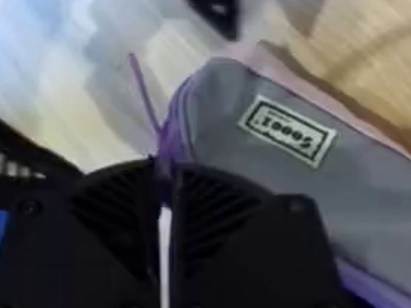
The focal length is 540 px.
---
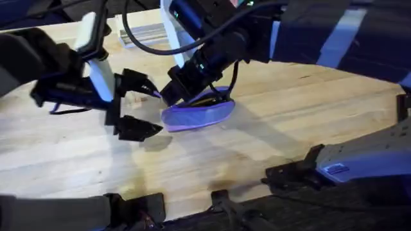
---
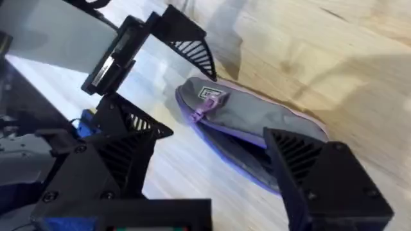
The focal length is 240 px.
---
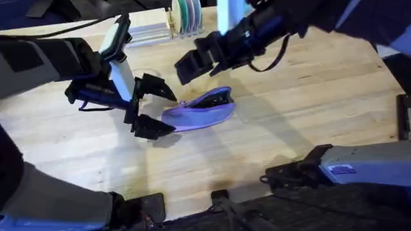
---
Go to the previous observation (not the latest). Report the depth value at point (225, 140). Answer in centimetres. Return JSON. {"answer_cm": 30.0}
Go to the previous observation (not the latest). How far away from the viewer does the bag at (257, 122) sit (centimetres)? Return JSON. {"answer_cm": 29.0}
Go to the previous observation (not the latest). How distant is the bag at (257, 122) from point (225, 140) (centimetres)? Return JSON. {"answer_cm": 4.7}
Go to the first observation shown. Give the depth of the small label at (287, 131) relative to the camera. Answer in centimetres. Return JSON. {"answer_cm": 24.4}
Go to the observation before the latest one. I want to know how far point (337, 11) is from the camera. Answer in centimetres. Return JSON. {"answer_cm": 29.1}
